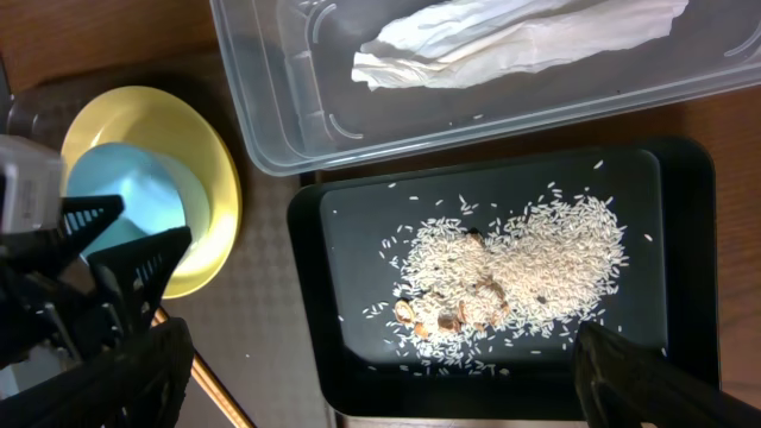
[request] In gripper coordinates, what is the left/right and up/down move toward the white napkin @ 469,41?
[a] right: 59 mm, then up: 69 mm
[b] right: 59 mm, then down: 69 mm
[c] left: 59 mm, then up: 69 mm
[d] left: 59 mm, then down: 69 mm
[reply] a
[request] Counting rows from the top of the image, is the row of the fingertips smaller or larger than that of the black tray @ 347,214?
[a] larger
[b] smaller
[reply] a
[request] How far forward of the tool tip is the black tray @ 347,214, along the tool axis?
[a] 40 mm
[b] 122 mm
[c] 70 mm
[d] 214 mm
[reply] d
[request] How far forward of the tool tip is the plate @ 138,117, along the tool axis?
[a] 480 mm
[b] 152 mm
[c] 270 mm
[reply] c
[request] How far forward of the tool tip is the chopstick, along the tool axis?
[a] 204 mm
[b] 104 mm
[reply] a
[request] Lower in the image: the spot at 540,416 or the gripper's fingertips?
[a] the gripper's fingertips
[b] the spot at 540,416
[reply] b
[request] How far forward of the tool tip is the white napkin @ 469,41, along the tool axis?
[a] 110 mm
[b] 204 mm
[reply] b
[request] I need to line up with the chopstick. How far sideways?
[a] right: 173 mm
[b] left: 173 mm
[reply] b
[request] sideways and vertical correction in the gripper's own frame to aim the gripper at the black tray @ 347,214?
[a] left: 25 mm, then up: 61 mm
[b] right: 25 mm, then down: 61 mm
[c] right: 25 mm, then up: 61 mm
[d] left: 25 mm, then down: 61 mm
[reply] d
